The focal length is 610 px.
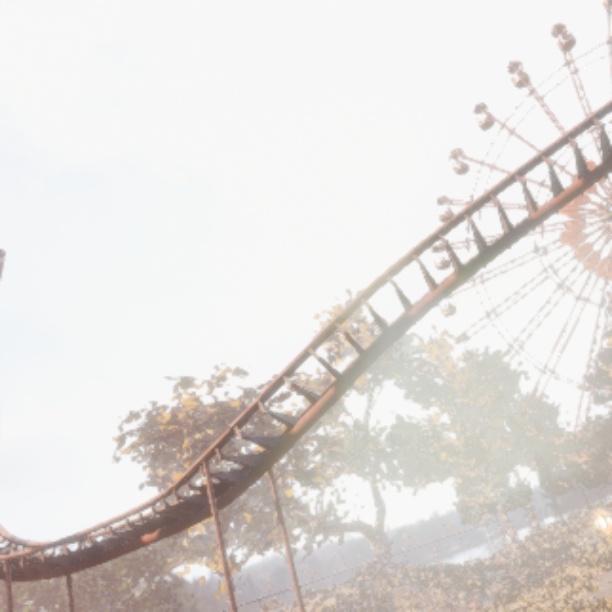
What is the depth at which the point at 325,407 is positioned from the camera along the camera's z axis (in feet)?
53.5

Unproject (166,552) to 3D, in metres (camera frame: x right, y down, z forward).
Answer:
(-16.77, 30.94, 79.58)

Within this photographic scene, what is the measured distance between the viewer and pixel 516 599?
4653 centimetres

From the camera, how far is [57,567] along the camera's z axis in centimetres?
2264

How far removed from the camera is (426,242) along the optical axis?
638 inches

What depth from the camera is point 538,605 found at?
124 feet

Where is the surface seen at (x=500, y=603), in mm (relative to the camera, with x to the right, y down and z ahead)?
(16504, 24799, 48841)

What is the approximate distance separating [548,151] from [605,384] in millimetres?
55971

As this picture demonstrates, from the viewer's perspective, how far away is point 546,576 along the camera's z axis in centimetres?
5265

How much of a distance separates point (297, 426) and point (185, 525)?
250 inches

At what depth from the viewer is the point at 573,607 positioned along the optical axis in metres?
30.8

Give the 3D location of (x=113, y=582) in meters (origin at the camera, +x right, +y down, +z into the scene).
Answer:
(-23.25, 34.53, 79.99)

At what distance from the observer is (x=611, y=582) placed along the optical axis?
37621 mm

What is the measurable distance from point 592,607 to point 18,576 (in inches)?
1042

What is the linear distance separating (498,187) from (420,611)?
156ft

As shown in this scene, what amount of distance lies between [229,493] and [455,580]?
49.0m

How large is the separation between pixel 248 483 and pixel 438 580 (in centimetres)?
4892

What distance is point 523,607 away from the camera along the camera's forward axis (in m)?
38.5
